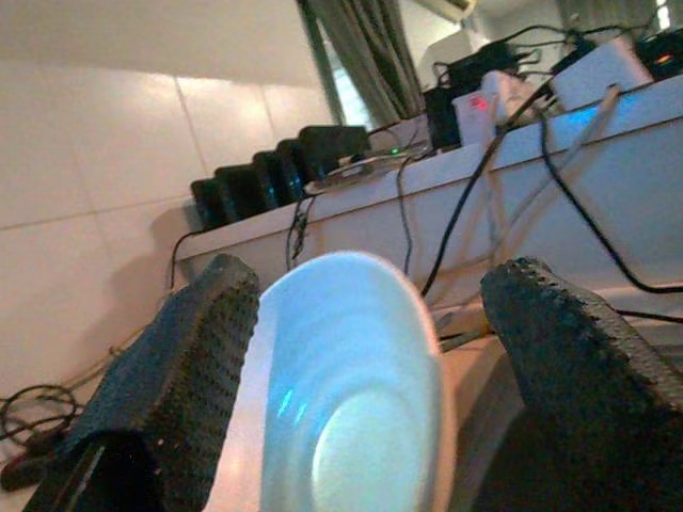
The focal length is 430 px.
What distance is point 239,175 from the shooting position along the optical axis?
82.7 centimetres

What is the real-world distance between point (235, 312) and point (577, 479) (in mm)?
65

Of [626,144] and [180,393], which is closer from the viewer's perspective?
[180,393]

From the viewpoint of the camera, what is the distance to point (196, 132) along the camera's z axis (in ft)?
3.175

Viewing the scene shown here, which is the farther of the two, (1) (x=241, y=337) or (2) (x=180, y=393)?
(1) (x=241, y=337)

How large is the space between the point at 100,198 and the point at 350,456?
0.785m

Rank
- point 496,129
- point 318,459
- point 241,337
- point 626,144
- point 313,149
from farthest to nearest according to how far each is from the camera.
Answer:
point 313,149 > point 496,129 > point 626,144 > point 318,459 > point 241,337

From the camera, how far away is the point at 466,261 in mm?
538

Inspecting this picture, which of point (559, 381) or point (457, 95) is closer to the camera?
point (559, 381)

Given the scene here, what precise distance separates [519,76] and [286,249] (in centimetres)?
42.1

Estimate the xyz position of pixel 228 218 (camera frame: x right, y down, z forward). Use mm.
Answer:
(-214, -61, 828)

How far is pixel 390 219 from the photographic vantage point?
577 millimetres

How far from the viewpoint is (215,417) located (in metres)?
0.073

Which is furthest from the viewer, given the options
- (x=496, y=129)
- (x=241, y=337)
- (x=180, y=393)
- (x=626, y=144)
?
(x=496, y=129)

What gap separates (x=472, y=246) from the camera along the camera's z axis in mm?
528

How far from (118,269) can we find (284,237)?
13.43 inches

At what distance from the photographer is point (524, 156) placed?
45.5 cm

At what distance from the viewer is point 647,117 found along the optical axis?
39.6 cm

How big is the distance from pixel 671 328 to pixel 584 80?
25.8 cm

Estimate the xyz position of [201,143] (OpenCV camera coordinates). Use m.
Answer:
(-0.316, -0.242, 0.973)

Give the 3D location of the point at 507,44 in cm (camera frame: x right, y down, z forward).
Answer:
(21.5, -26.2, 54.3)

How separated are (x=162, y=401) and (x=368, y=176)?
0.510 m

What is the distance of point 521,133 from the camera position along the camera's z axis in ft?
1.482
